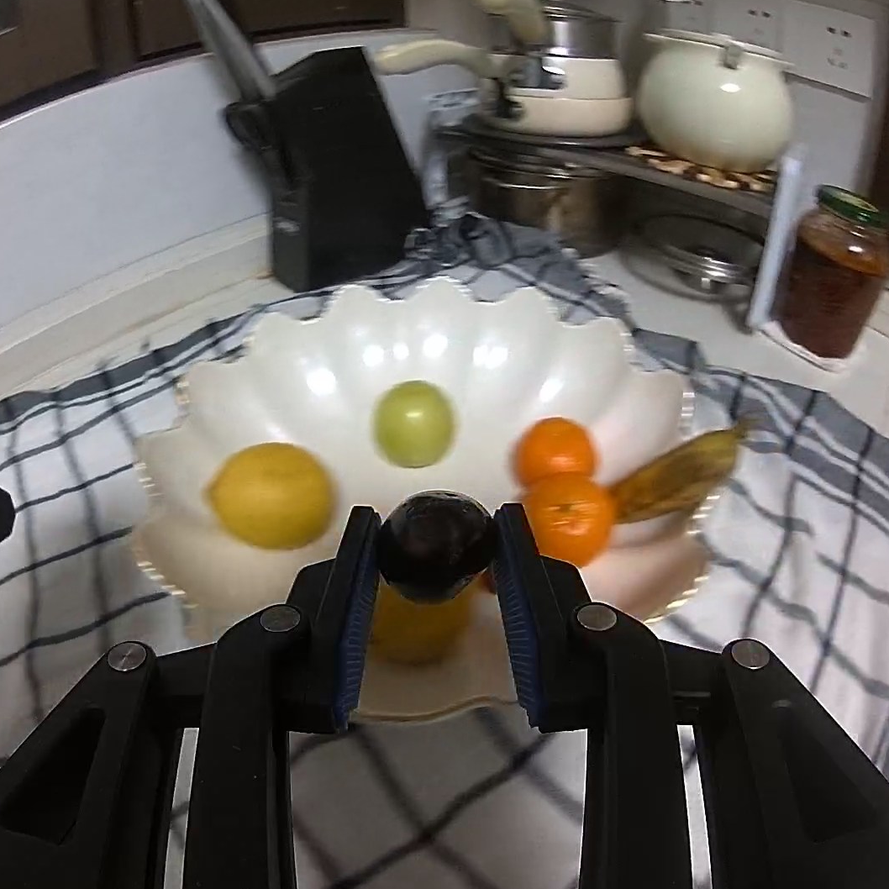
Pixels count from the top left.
Pushing the dark fruit at (439, 539) over toward the banana: right or left, camera view?

right

Suppose a lens blur is added that grows stronger with distance from the camera. Which of the lemon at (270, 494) or the dark fruit at (439, 539) would be less blurred?

the dark fruit

Would it be correct to say the lemon sits farther from the lens than the dark fruit at (439, 539)?

yes

Seen through the back of a slide of this image, which side holds the banana, left or right?

left

If I'm facing the camera, should I look to my left or right of the dark fruit at (439, 539) to find the lemon?

right

To push the lemon off the farther of the photo's left and right edges, which side of it do I poke, left or right?

left

